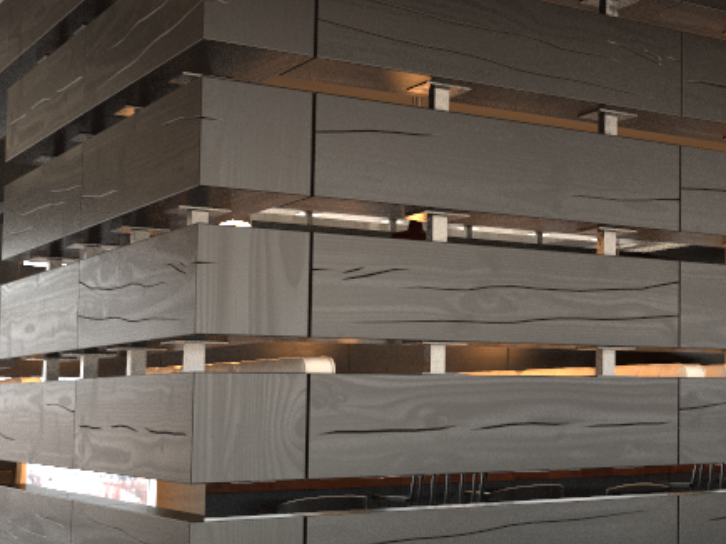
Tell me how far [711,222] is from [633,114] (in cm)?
44

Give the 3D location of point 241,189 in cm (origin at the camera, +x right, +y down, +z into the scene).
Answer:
(-29, -22, 401)

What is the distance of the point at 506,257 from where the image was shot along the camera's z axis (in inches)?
169

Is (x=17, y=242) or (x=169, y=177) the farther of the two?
(x=17, y=242)

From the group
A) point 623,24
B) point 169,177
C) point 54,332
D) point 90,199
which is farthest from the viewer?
point 54,332

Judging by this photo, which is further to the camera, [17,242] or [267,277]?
[17,242]

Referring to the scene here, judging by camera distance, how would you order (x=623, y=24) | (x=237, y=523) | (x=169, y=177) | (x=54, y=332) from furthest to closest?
(x=54, y=332) → (x=623, y=24) → (x=169, y=177) → (x=237, y=523)

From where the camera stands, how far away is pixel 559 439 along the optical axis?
14.1 ft

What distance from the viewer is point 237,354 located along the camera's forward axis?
10026mm

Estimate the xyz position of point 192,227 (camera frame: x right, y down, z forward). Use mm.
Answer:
(-410, -113, 4000)

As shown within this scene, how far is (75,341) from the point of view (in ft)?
16.6

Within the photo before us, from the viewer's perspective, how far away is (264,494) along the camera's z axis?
402cm

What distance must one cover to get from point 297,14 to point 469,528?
1.52 meters

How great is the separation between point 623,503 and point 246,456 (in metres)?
1.17

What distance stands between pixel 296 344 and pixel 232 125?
20.4ft

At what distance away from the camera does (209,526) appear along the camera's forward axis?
154 inches

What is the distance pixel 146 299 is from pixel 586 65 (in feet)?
4.76

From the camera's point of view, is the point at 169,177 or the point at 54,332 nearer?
the point at 169,177

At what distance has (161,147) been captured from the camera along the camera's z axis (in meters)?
4.31

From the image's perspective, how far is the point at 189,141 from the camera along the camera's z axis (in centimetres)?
407

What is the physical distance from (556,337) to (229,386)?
973mm

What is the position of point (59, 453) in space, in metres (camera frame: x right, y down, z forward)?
(-0.94, 0.61, 5.20)

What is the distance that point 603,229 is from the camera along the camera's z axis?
178 inches
